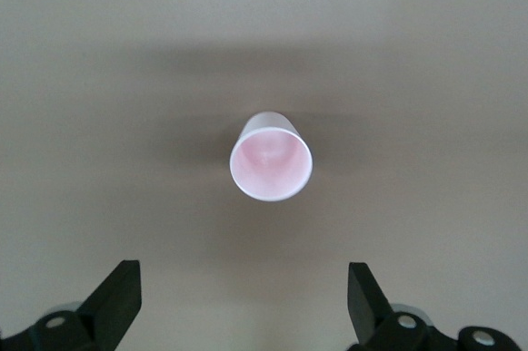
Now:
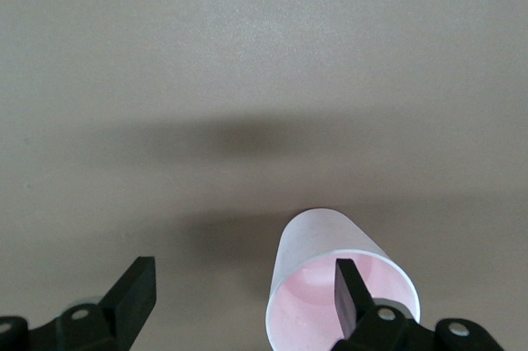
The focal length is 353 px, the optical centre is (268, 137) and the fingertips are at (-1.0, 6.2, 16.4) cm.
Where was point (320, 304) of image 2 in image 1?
[263, 167]
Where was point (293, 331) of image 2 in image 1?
[247, 177]
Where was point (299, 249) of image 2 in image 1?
[250, 126]
